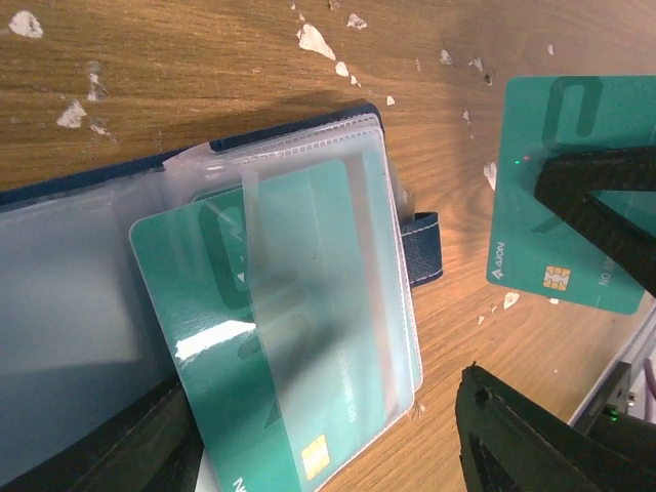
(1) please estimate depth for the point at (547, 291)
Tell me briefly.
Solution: Seen from the camera, the point at (547, 291) lies at a depth of 157 millimetres.
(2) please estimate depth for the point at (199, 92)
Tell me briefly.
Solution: Seen from the camera, the point at (199, 92) lies at a depth of 93 millimetres.
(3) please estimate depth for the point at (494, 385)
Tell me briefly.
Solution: Seen from the camera, the point at (494, 385) lies at a depth of 79 millimetres.
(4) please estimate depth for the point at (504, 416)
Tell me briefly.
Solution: Seen from the camera, the point at (504, 416) lies at a depth of 72 millimetres.
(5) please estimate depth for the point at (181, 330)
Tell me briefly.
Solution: Seen from the camera, the point at (181, 330) lies at a depth of 80 millimetres.
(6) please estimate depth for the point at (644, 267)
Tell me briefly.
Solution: Seen from the camera, the point at (644, 267) lies at a depth of 124 millimetres.
